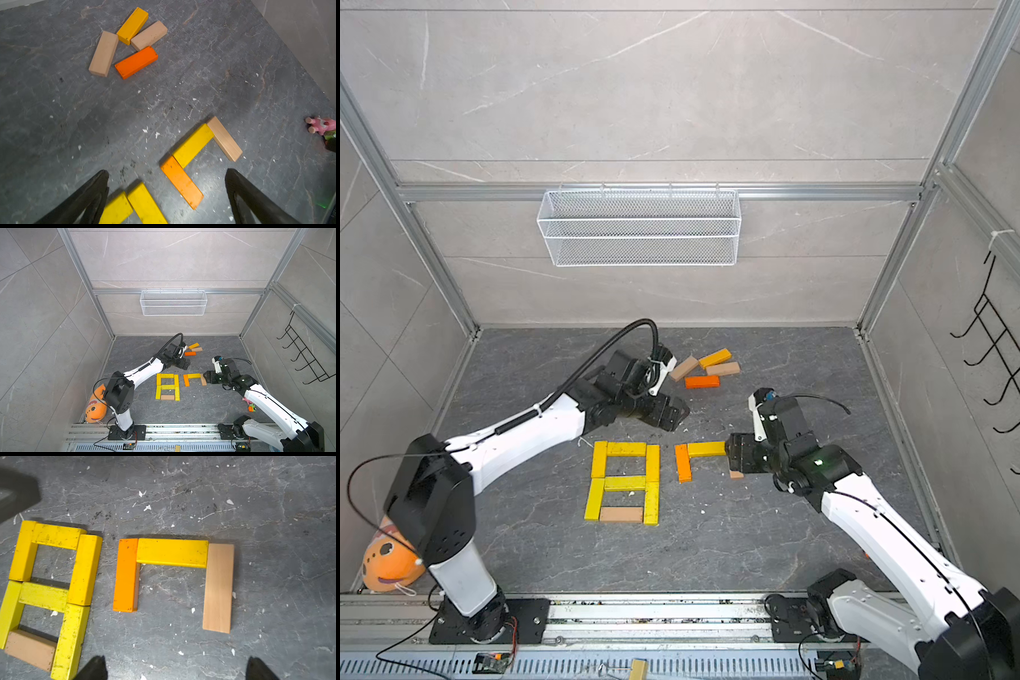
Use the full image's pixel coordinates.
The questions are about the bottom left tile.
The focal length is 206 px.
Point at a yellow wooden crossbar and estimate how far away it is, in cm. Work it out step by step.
Position in the image: (172, 552)
Opposite edges: (137, 550), (207, 554)
Size in pixels = sqrt((207 - 137)^2 + (554 - 550)^2) = 70 px
Real size: about 9.0 cm
Depth = focal length * real size / size in pixels = 206 * 9.0 / 70 = 26.5 cm
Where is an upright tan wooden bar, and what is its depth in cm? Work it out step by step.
Position in the image: (217, 587)
Opposite edges: (205, 587), (232, 588)
Size in pixels = sqrt((232 - 205)^2 + (588 - 587)^2) = 27 px
Real size: about 2.9 cm
Depth = focal length * real size / size in pixels = 206 * 2.9 / 27 = 22.1 cm
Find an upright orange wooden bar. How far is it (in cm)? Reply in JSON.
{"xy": [126, 574], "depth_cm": 26.5}
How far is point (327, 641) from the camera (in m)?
0.20
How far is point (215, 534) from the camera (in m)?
0.26
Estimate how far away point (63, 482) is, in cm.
34.6
